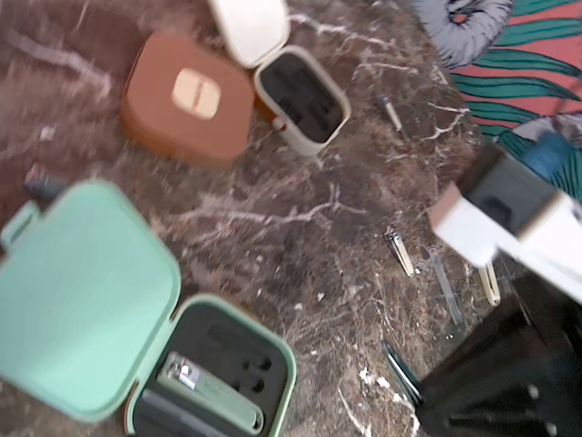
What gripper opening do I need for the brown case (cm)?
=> about 10.7 cm
